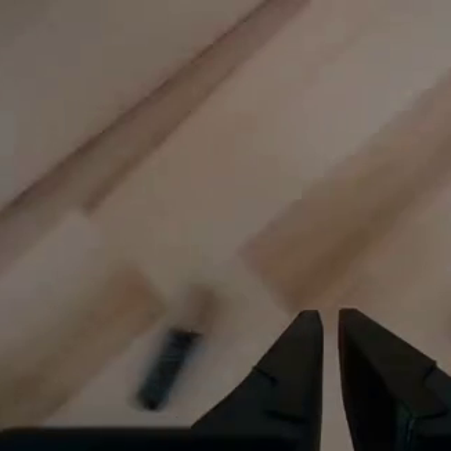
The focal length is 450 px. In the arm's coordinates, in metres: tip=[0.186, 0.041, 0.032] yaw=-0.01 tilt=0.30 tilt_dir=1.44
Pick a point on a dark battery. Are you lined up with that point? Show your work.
Dark battery: at (166, 367)
Going straight down, the gripper lands at: (308, 304)
Offset right in the image ≈ -0.048 m
Offset up in the image ≈ -0.022 m
Image right, in the arm's axes = (cos(yaw), sin(yaw)) = (cos(-0.01), sin(-0.01)) = (1.000, -0.010)
Image up, in the arm's axes = (-sin(yaw), cos(yaw)) = (0.010, 1.000)
Move = offset right × image right + offset up × image up = -0.048 × (1.000, -0.010) + (-0.022) × (0.010, 1.000) = (-0.048, -0.022) m
New position = tip + move = (0.186, 0.041) + (-0.048, -0.022) = (0.138, 0.019) m
Length of the move = √((-0.048)² + (-0.022)²) = 0.053 m
Lined up (within 0.02 m)? 0.053 ≥ 0.02, so no
